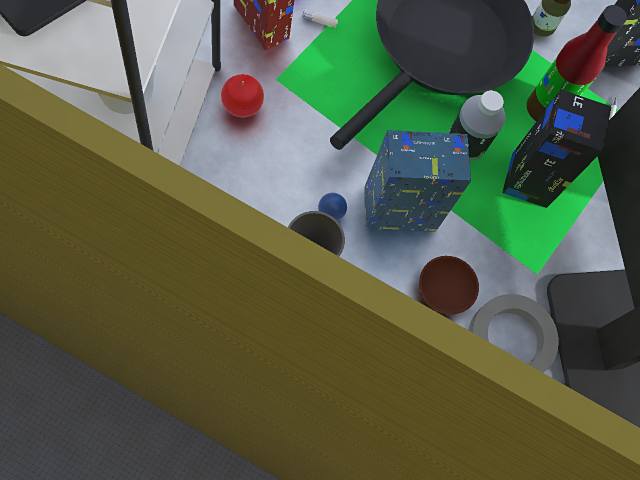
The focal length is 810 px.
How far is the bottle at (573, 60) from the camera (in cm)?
107.4
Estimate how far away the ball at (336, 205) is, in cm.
112.8
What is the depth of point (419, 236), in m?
1.122
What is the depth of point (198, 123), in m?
1.143
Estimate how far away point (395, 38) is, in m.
1.224
